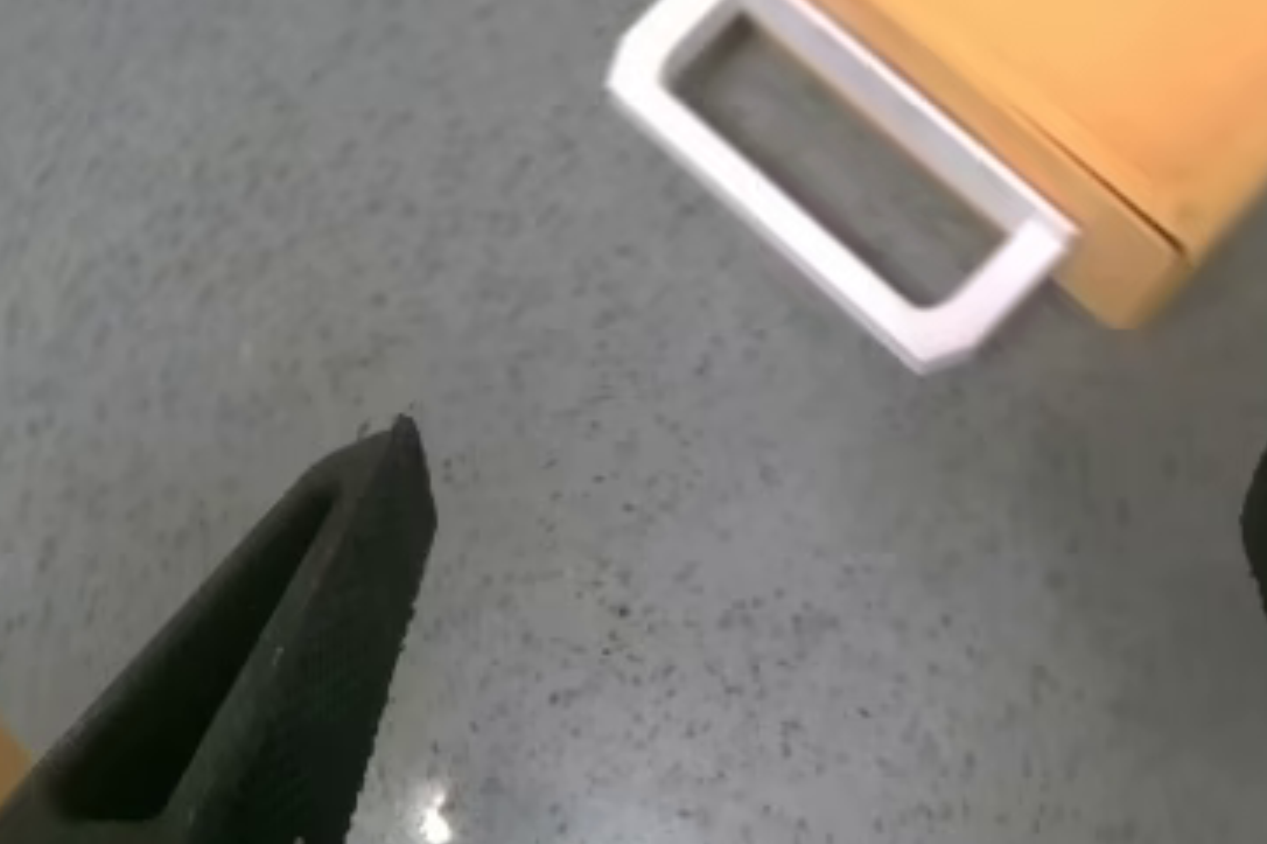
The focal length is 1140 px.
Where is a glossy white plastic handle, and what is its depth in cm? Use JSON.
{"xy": [936, 334], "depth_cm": 33.4}
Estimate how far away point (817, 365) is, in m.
0.38
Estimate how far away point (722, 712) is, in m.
0.37
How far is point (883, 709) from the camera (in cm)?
36.2
